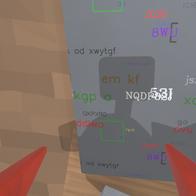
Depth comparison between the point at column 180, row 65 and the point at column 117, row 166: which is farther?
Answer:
The point at column 117, row 166
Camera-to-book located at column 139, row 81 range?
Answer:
0.190 metres
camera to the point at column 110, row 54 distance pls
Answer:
0.187 metres
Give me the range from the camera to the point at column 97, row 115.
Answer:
0.214 metres
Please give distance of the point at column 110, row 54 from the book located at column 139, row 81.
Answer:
0.036 metres
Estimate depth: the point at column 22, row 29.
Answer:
0.209 metres
